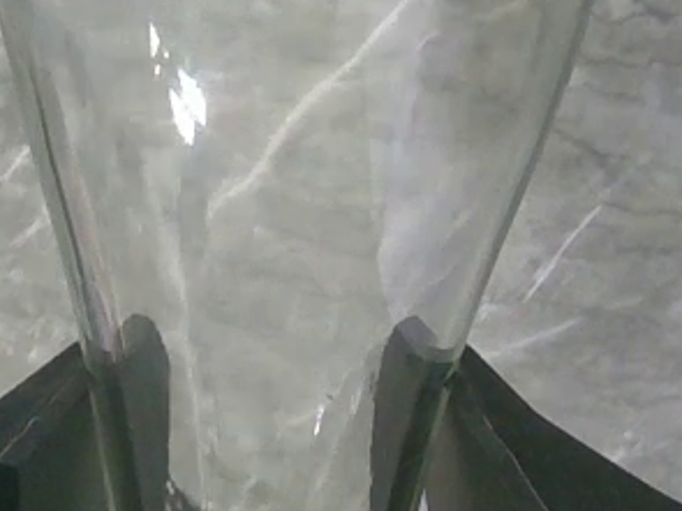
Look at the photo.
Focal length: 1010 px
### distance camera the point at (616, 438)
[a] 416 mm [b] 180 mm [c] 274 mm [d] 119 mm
c

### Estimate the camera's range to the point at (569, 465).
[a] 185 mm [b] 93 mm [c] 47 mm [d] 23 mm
b

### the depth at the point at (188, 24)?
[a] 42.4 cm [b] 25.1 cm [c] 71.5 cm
b

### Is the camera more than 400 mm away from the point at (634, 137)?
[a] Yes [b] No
b

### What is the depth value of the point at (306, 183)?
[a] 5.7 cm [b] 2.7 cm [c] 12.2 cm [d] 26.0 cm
d

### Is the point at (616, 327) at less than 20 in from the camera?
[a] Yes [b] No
a

